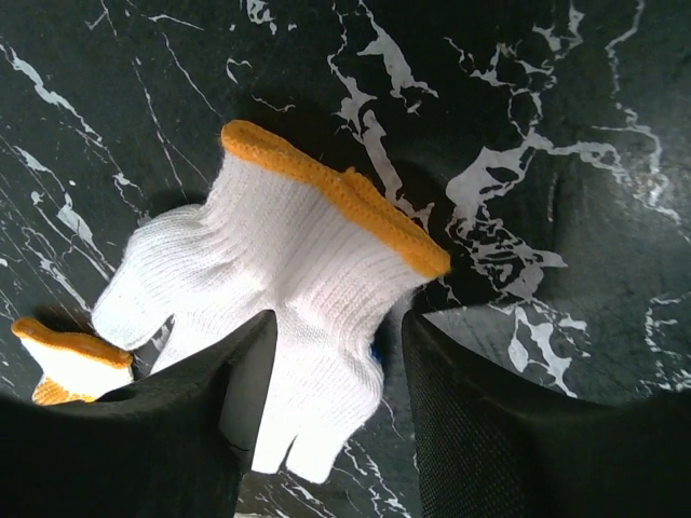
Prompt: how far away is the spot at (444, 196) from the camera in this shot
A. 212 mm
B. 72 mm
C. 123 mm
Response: C

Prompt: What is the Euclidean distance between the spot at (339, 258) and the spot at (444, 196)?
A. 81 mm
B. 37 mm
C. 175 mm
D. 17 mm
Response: B

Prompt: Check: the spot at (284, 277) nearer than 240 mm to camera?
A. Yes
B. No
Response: A

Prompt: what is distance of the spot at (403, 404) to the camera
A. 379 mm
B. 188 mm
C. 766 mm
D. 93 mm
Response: B

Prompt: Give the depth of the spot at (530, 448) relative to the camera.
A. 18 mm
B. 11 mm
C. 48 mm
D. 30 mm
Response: C

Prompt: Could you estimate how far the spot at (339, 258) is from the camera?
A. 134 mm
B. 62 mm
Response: A

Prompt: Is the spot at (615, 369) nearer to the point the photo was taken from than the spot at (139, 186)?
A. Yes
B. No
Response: A

